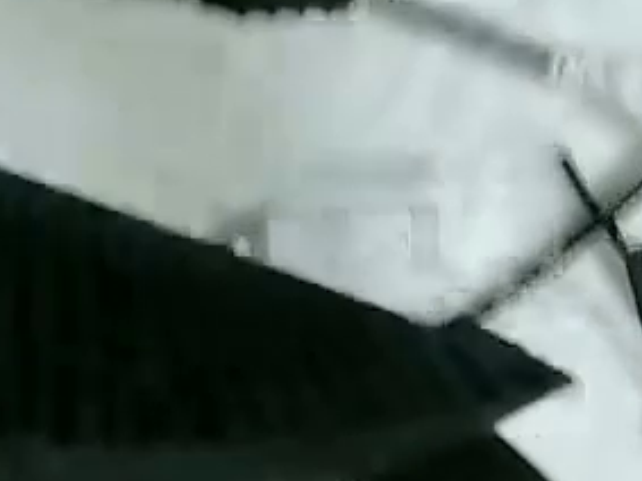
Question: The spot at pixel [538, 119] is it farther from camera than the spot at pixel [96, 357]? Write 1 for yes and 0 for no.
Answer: 1

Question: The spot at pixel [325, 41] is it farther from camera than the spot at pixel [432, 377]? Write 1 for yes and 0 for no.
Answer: 1

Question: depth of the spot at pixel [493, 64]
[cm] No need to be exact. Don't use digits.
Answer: twenty-eight centimetres

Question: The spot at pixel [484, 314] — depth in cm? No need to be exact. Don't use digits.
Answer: twenty-six centimetres

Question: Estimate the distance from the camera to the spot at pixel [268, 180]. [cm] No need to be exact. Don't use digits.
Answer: twenty-seven centimetres

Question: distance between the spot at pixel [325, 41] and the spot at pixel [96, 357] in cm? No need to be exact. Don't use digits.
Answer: twenty-two centimetres

